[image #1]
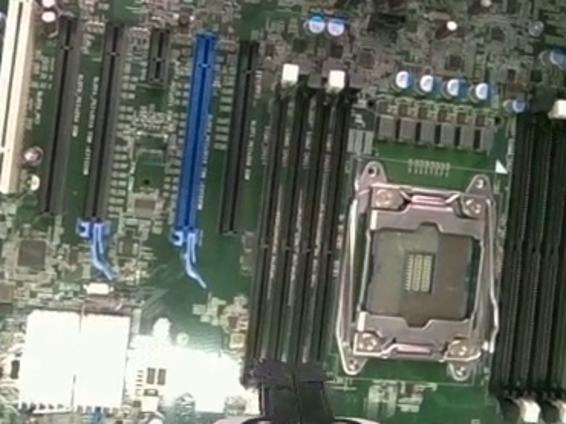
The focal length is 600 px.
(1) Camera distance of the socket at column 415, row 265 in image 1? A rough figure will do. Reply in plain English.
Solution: The camera is separated from the socket at column 415, row 265 in image 1 by 300 mm.
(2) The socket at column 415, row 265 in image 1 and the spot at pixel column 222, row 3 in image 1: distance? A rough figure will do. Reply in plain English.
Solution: Taking depth into account, the socket at column 415, row 265 in image 1 and the spot at pixel column 222, row 3 in image 1 are 156 mm apart.
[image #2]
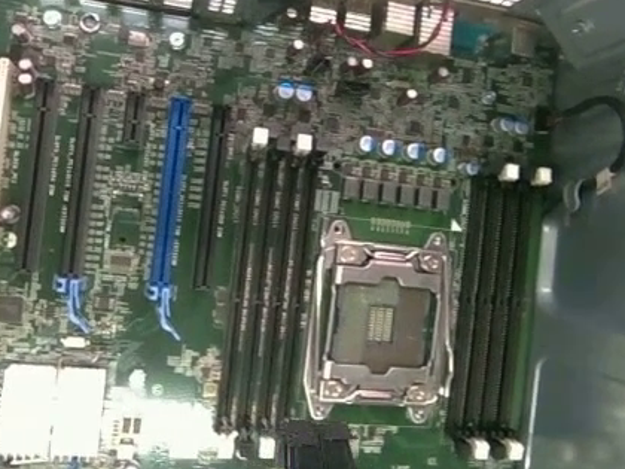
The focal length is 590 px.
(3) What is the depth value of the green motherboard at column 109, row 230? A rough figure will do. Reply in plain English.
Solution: The green motherboard at column 109, row 230 lies at roughly 276 mm from the camera.
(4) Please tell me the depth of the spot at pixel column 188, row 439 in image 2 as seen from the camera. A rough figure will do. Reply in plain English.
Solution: The range from the camera to the spot at pixel column 188, row 439 in image 2 is 287 mm.
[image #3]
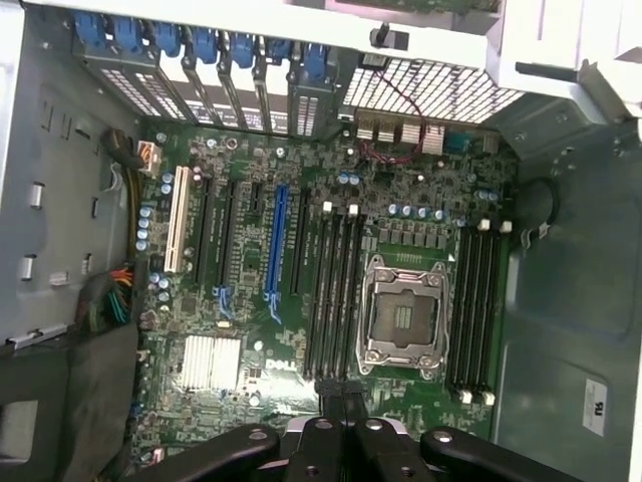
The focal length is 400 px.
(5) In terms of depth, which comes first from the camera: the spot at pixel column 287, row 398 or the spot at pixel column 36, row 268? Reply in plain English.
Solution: Of the spot at pixel column 287, row 398 and the spot at pixel column 36, row 268, the one in front from the camera's view is the spot at pixel column 36, row 268.
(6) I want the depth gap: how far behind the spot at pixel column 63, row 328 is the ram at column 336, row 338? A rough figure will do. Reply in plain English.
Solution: The offset in depth of the ram at column 336, row 338 relative to the spot at pixel column 63, row 328 is 98 mm.
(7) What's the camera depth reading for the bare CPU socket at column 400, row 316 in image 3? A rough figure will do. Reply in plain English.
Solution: The range from the camera to the bare CPU socket at column 400, row 316 in image 3 is 341 mm.
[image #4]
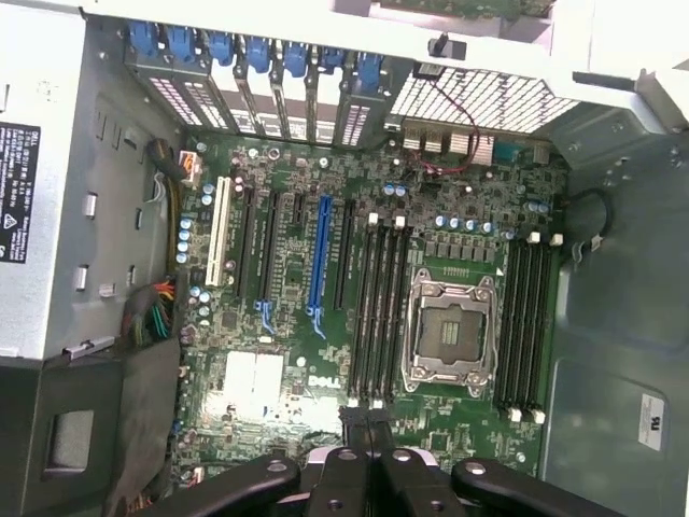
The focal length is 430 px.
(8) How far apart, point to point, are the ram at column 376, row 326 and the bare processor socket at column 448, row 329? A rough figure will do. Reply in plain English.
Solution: Between the ram at column 376, row 326 and the bare processor socket at column 448, row 329, the distance is 61 mm.
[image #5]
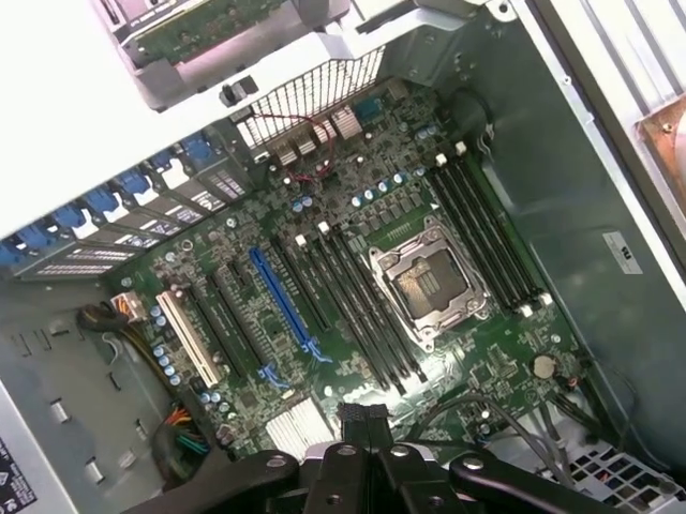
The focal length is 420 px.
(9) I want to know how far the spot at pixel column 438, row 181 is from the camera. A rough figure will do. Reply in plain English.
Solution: The spot at pixel column 438, row 181 is at a depth of 366 mm.
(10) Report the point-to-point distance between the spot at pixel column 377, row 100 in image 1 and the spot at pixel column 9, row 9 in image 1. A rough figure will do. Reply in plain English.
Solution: The spot at pixel column 377, row 100 in image 1 and the spot at pixel column 9, row 9 in image 1 are 172 mm apart.
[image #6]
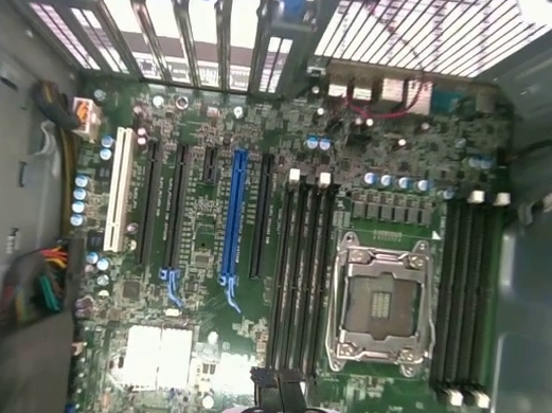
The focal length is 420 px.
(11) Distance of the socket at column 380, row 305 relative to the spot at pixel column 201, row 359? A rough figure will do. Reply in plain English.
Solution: As the crow flies, the spot at pixel column 201, row 359 to the socket at column 380, row 305 is 137 mm.
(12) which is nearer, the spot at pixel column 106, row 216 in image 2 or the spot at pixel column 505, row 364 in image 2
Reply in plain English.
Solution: Of the spot at pixel column 106, row 216 in image 2 and the spot at pixel column 505, row 364 in image 2, the lower depth value goes to the spot at pixel column 106, row 216 in image 2.
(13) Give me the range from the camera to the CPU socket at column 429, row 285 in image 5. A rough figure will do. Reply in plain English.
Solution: The CPU socket at column 429, row 285 in image 5 lies at roughly 365 mm from the camera.
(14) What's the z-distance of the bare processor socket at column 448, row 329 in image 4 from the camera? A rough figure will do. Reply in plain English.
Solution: The z-distance from the camera to the bare processor socket at column 448, row 329 in image 4 is 355 mm.
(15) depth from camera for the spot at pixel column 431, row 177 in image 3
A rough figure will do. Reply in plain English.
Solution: The image puts the spot at pixel column 431, row 177 in image 3 at a depth of 348 mm.
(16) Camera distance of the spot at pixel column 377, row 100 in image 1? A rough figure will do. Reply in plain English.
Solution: The z-distance from the camera to the spot at pixel column 377, row 100 in image 1 is 292 mm.
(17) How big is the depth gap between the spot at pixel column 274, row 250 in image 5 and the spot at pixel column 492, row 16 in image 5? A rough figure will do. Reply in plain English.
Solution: The extra depth of the spot at pixel column 274, row 250 in image 5 over the spot at pixel column 492, row 16 in image 5 is 131 mm.
